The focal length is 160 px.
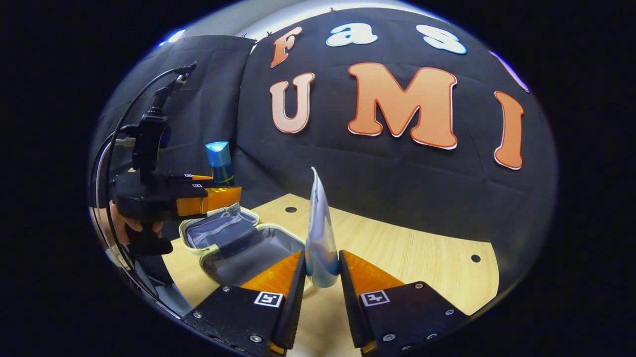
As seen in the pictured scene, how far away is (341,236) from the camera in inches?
21.69

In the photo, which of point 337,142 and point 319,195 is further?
point 337,142

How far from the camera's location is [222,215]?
57.4 centimetres

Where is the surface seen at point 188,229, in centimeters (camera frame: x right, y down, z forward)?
(-52.0, 20.9, 44.0)

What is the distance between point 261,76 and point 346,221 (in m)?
1.012

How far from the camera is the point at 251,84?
755 mm

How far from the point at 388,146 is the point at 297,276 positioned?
502mm

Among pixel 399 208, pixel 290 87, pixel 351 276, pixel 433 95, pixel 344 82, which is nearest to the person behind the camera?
pixel 351 276

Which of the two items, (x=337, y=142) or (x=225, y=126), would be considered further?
(x=225, y=126)

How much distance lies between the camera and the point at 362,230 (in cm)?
57.5

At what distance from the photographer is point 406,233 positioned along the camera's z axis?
535 mm

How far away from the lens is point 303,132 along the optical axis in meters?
0.656

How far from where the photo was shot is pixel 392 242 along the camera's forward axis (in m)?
0.498

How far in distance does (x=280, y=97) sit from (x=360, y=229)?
2.527ft

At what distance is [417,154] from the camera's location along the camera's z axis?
43.4 cm

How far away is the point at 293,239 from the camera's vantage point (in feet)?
1.483

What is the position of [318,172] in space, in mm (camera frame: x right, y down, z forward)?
(-7, -48, 699)

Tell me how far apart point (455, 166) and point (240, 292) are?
57.6cm

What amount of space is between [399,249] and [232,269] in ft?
1.760

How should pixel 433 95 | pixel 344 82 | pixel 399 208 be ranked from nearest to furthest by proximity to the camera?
pixel 433 95, pixel 344 82, pixel 399 208

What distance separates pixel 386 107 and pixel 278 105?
518 mm

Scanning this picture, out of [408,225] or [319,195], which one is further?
[408,225]

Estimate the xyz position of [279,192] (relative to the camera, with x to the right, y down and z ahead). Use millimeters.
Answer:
(-234, 63, 906)
